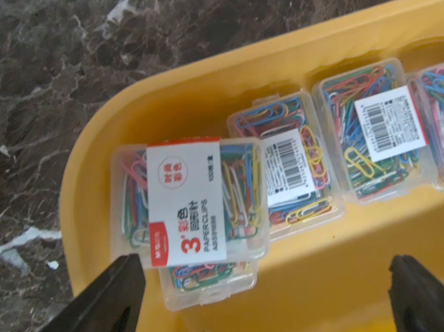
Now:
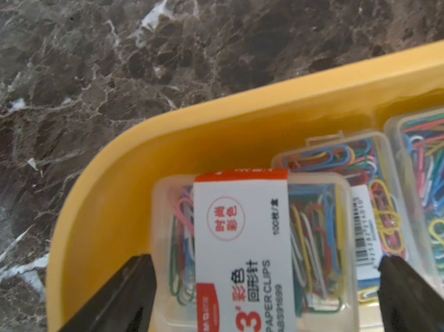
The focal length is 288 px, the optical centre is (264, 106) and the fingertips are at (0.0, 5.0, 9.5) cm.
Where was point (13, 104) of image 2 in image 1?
out of view
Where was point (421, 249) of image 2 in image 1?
[340, 173]
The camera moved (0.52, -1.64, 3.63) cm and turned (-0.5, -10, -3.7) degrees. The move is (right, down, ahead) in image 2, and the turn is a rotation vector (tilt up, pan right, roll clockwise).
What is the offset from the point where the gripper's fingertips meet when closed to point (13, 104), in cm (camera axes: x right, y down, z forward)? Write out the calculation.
Match in image 1: out of view, so can't triangulate
Depth ≈ 16.9 cm
Right of the camera = (x - centre x) × depth / focal length = (13 - 264) × 16.9 / 288 = -14.7 cm
Down from the camera = (y - centre y) × depth / focal length = (104 - 106) × 16.9 / 288 = -0.1 cm
From the fingertips = (right, down, depth) - fingertips = (-14.7, -0.1, 16.9) - (0.0, 5.0, 9.5) = (-14.7, -5.1, 7.4) cm
Is that point where the fingertips would close? no
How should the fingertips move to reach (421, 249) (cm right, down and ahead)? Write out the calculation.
Match in image 1: (340, 173)
Lens distortion: small
Corrected for the turn = (340, 173) rotated by (0.5, 10, 3.7) degrees = (392, 181)
Disparity in y = 181 - 249 = -68 px
Pixels from centre = 181 - 106 = 75 px
Depth = (focal length × move down - pixels from centre × move ahead) / disparity = (288 × (-1.64) - 75 × 3.63) / (-68) = (-472.32 - 272.25) / (-68) = -744.57 / (-68) = 10.9 cm
Right of the camera ≈ 6.0 cm
Down from the camera ≈ 5.1 cm
From the fingertips = (right, down, depth) - fingertips = (6.0, 5.1, 10.9) - (0.0, 5.0, 9.5) = (6.0, 0.1, 1.4) cm
Is that point where the fingertips would close? no
